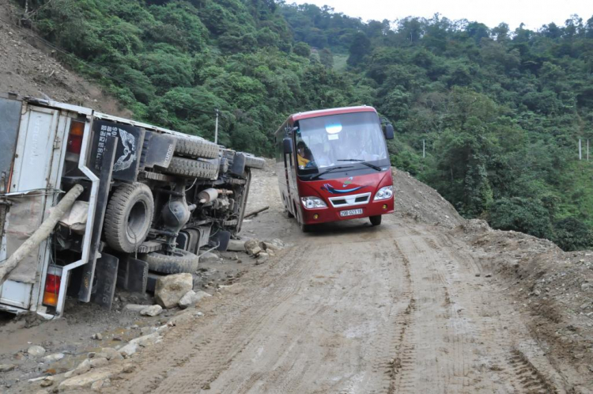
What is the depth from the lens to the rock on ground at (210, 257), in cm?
913.3
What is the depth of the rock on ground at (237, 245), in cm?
1011.7
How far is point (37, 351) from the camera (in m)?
4.699
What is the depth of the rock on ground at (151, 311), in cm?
588.3
